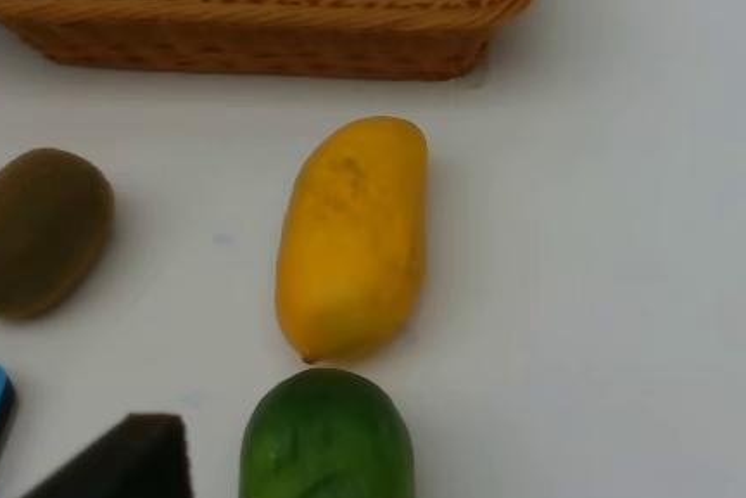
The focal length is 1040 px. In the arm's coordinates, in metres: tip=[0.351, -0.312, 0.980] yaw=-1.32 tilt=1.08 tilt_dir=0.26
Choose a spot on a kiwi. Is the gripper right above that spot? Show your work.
Kiwi: at (31, 232)
Going straight down, the gripper lands: below the image
Offset right in the image ~ -0.198 m
Offset up in the image ~ 0.212 m
Image right, in the arm's axes = (cos(yaw), sin(yaw)) = (cos(-1.32), sin(-1.32)) = (0.248, -0.969)
Image up, in the arm's axes = (-sin(yaw), cos(yaw)) = (0.969, 0.248)
Move = offset right * image right + offset up * image up = -0.198 * (0.248, -0.969) + 0.212 * (0.969, 0.248) = (0.156, 0.244) m
New position = tip + move = (0.351, -0.312) + (0.156, 0.244) = (0.507, -0.068) m
Distance to move = sqrt(0.156**2 + 0.244**2) = 0.290 m
Lined up (within 0.02 m)? 0.290 >= 0.02, so no
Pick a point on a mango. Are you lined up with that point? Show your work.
Mango: at (353, 236)
Going straight down, the gripper lands: below the image
Offset right in the image ~ -0.065 m
Offset up in the image ~ 0.195 m
Image right, in the arm's axes = (cos(yaw), sin(yaw)) = (cos(-1.32), sin(-1.32)) = (0.248, -0.969)
Image up, in the arm's axes = (-sin(yaw), cos(yaw)) = (0.969, 0.248)
Move = offset right * image right + offset up * image up = -0.065 * (0.248, -0.969) + 0.195 * (0.969, 0.248) = (0.173, 0.111) m
New position = tip + move = (0.351, -0.312) + (0.173, 0.111) = (0.524, -0.201) m
Distance to move = sqrt(0.173**2 + 0.111**2) = 0.206 m
Lined up (within 0.02 m)? 0.206 >= 0.02, so no
